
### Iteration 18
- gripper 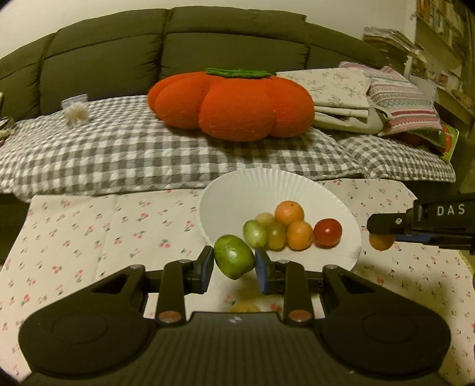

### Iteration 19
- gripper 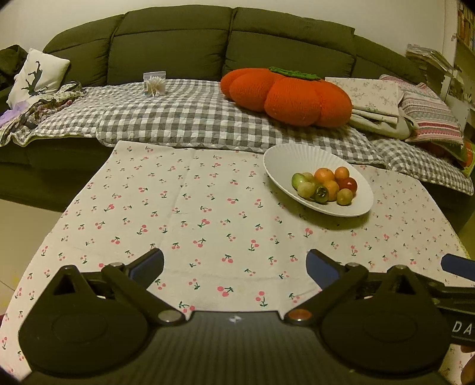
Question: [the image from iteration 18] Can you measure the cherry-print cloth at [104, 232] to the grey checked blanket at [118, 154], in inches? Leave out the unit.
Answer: 5.3

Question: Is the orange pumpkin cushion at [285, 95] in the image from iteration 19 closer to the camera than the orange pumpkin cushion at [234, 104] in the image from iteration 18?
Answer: no

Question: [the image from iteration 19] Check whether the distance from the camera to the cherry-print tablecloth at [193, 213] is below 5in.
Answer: no

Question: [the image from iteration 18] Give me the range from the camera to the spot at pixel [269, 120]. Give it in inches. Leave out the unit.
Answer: 13.7

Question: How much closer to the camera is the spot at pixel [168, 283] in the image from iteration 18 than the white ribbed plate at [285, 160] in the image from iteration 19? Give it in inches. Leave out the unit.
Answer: 12.6

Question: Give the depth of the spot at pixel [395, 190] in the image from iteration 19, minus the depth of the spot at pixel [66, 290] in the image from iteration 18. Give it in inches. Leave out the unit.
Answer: 9.3

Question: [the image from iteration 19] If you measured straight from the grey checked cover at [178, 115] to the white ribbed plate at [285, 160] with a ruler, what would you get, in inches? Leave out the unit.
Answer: 9.9

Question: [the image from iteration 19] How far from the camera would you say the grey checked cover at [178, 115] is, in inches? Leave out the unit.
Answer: 17.9

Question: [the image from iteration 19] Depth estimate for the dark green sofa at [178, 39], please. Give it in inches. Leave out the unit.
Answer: 29.6

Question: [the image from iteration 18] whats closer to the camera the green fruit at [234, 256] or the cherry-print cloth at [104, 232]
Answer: green fruit

